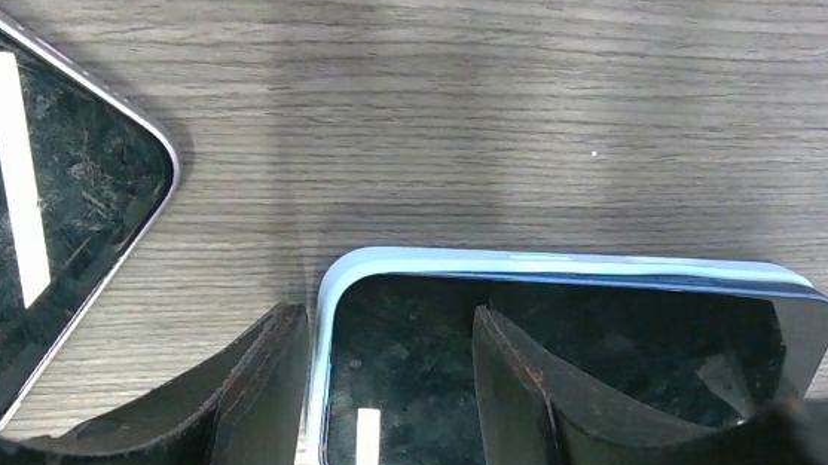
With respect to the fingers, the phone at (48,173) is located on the left.
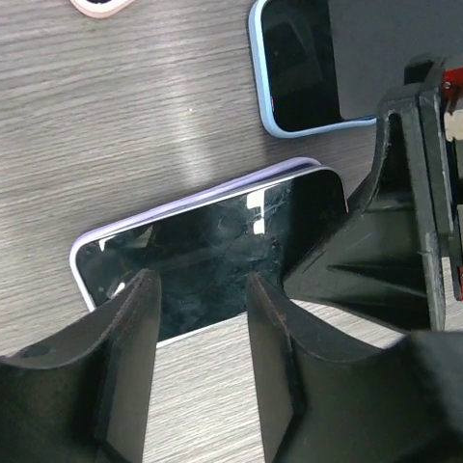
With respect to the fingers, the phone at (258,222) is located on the right.
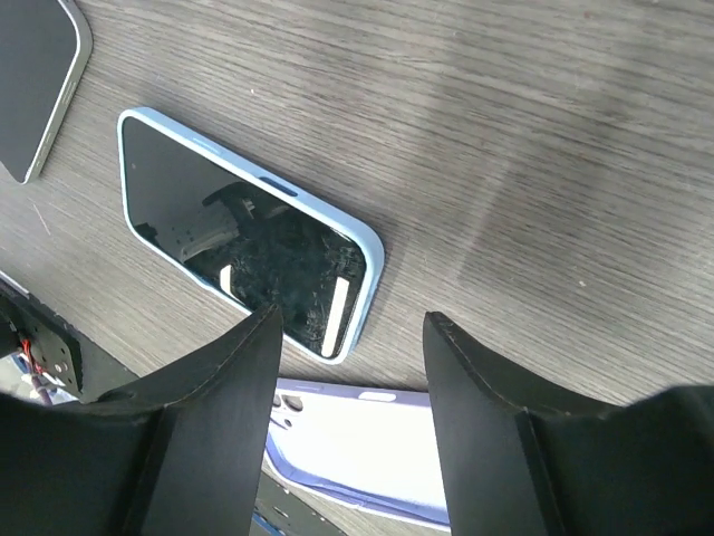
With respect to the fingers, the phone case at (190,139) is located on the left.
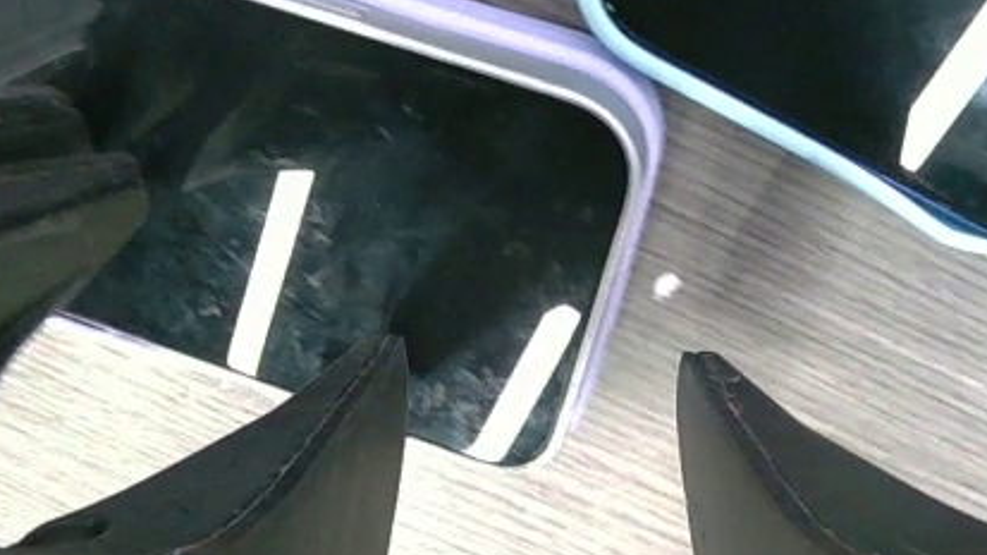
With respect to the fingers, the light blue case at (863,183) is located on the right.
